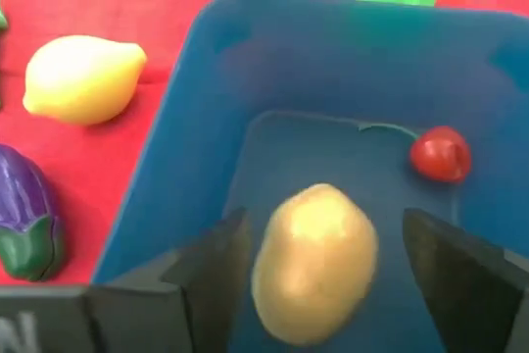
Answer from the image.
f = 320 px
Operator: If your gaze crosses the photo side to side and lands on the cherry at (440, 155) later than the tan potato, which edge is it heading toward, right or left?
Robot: Right
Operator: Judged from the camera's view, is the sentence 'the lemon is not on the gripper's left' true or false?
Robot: False
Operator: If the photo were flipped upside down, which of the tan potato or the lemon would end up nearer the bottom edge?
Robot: The lemon
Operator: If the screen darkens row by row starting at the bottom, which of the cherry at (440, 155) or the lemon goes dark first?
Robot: The cherry
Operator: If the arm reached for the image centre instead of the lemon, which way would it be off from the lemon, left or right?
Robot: Right
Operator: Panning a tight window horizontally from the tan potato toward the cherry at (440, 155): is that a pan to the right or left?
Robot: Right
